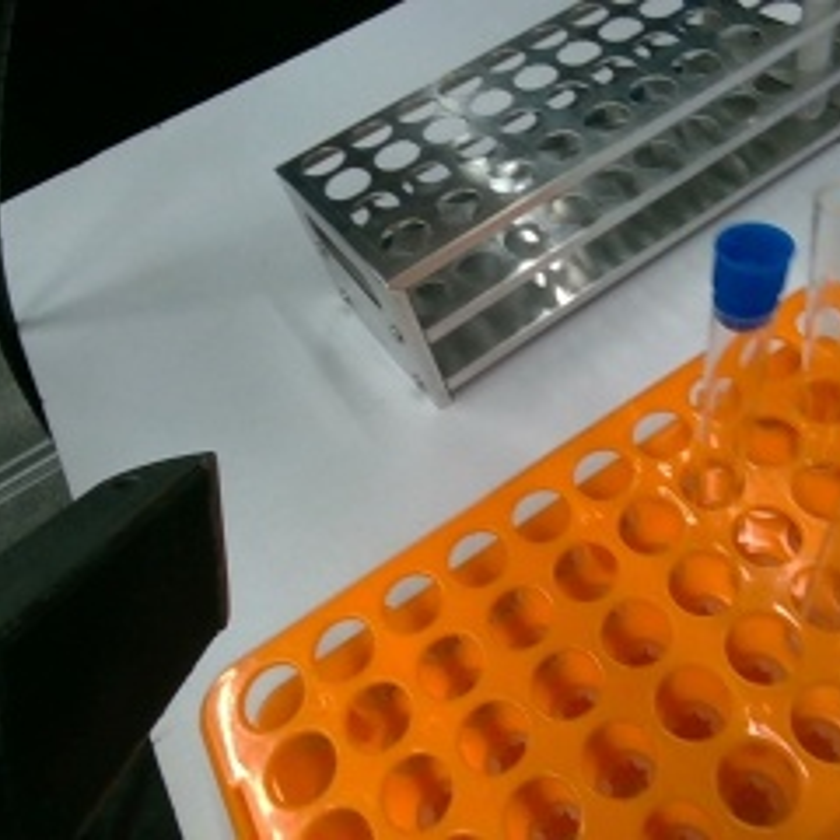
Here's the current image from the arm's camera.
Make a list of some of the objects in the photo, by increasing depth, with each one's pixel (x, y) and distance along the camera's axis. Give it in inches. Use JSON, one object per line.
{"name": "blue-capped test tube", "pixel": [750, 260], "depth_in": 6.1}
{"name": "clear open test tube", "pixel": [813, 57], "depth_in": 12.9}

